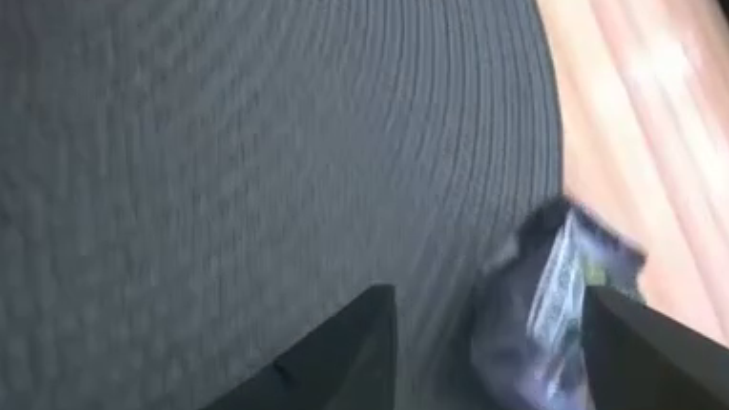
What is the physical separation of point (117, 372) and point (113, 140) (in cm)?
4.0

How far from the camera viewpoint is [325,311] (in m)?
0.122

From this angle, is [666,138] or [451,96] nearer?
[451,96]

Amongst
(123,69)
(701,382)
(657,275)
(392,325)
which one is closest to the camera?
(701,382)

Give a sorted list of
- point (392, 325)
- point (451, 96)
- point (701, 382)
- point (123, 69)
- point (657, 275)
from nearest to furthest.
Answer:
point (701, 382), point (392, 325), point (123, 69), point (451, 96), point (657, 275)

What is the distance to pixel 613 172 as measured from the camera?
0.648 feet

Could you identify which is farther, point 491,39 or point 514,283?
point 491,39

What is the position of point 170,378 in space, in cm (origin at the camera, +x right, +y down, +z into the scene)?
(-3.1, 2.8, 10.4)

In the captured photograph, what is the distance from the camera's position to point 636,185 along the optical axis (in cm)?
20.2

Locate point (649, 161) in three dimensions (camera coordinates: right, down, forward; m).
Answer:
(0.103, -0.016, 0.213)

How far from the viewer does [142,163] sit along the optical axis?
0.380ft

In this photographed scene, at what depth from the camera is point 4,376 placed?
0.307ft

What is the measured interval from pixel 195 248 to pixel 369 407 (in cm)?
5.0

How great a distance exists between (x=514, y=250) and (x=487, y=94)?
0.161 feet

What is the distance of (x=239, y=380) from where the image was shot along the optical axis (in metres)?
0.109

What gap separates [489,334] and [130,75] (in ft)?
0.287

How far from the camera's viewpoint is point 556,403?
0.125 meters

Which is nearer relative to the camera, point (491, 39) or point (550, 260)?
point (550, 260)

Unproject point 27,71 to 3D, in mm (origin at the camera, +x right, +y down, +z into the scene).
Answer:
(-57, -23, 112)

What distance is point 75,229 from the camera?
4.18 inches

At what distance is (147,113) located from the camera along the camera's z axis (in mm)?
120

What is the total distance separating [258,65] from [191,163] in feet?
0.096
